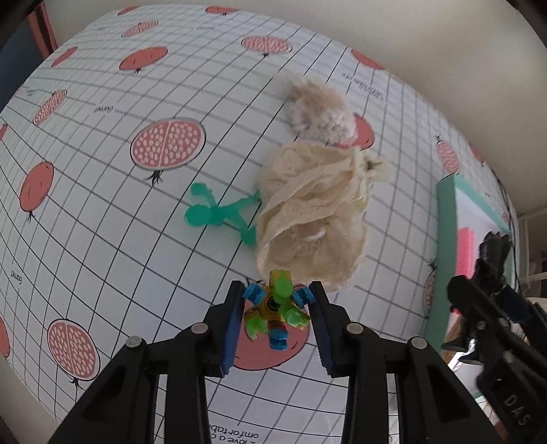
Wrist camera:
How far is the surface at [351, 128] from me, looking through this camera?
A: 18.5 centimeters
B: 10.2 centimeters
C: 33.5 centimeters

A

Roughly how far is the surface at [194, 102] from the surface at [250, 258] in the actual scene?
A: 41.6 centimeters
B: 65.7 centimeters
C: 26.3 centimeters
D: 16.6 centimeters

D

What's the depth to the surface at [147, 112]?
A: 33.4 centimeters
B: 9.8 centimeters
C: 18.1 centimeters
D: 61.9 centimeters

C

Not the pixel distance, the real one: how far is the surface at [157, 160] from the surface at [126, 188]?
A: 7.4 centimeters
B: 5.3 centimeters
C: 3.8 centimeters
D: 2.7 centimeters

C

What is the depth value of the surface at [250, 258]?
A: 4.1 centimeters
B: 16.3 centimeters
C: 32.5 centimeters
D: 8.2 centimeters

B

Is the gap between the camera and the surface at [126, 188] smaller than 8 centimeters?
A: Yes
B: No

B

